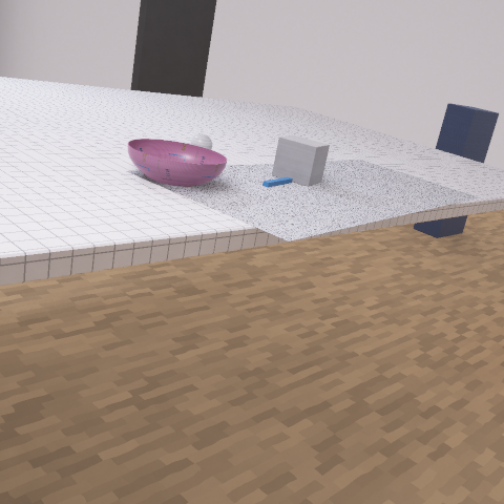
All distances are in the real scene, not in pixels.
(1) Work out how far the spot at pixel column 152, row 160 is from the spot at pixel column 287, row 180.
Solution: 10.5 in.
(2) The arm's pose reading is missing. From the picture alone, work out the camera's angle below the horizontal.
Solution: 19 degrees.
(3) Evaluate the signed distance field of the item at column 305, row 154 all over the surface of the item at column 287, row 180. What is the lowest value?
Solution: 0.2 in.
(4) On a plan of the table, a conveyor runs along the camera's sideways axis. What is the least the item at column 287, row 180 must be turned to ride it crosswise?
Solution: 30 degrees.
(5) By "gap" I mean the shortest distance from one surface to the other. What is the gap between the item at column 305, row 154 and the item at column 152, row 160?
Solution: 5.5 in.
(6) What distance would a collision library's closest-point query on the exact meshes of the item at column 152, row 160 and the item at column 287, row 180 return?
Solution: 3.2 in.
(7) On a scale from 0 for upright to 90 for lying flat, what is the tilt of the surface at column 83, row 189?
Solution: 90 degrees.
